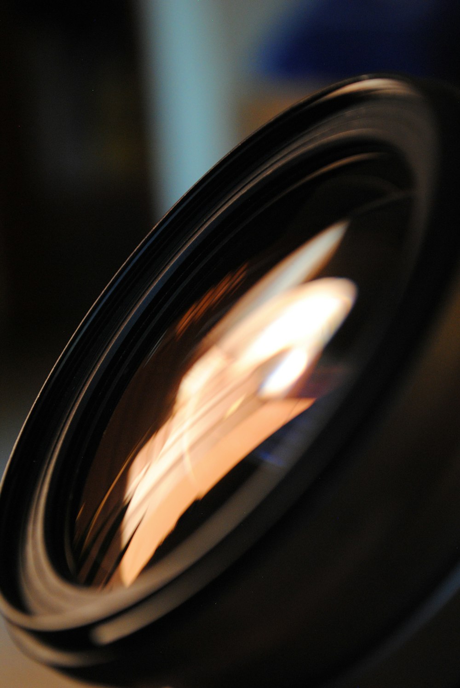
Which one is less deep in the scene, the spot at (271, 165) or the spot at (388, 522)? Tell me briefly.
Going with the spot at (388, 522).

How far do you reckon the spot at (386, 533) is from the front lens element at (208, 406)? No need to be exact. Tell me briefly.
Roughly 44 mm.

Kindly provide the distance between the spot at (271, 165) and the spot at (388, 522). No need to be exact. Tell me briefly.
About 61 mm, straight-line.

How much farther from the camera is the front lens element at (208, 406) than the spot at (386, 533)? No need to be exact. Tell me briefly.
Something like 40 mm.

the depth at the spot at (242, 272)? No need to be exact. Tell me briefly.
Roughly 140 mm.

